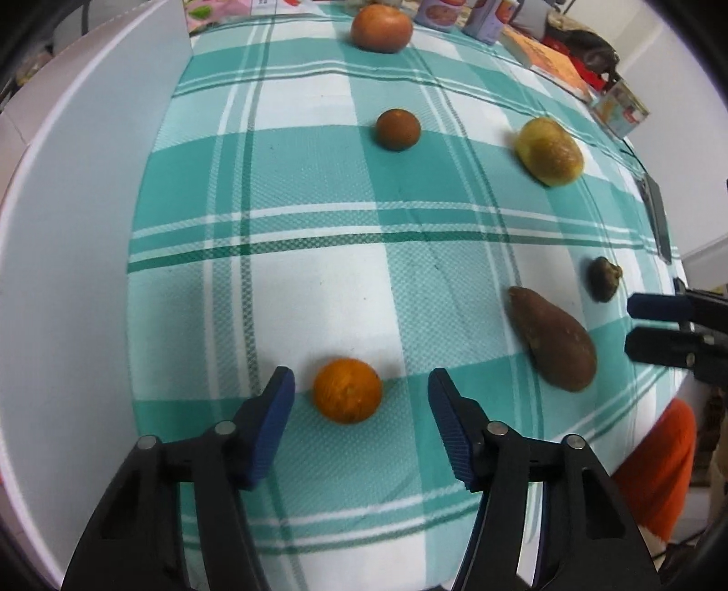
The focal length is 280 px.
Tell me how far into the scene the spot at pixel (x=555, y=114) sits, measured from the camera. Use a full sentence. The depth of the spot at pixel (x=555, y=114) is 263 millimetres.
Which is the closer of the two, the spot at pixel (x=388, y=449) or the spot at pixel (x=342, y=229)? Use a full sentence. Of the spot at pixel (x=388, y=449) and the spot at pixel (x=342, y=229), nearest the camera position is the spot at pixel (x=388, y=449).
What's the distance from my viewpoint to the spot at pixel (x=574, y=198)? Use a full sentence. The distance between the camera and the spot at pixel (x=574, y=198) comes out to 215 millimetres.
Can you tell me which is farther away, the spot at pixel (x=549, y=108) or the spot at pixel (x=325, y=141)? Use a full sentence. Seen from the camera, of the spot at pixel (x=549, y=108) and the spot at pixel (x=325, y=141) the further one is the spot at pixel (x=549, y=108).
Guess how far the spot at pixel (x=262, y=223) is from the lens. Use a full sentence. The photo places the spot at pixel (x=262, y=223) at a depth of 151 millimetres.
